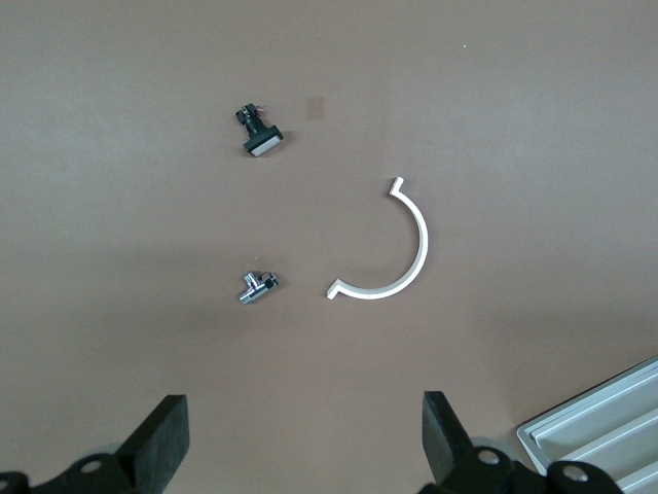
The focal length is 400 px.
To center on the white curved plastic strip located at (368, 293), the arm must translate right.
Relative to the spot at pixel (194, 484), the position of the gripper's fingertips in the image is higher.
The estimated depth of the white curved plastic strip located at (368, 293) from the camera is 56.8 centimetres.
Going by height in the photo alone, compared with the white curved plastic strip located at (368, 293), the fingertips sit lower.
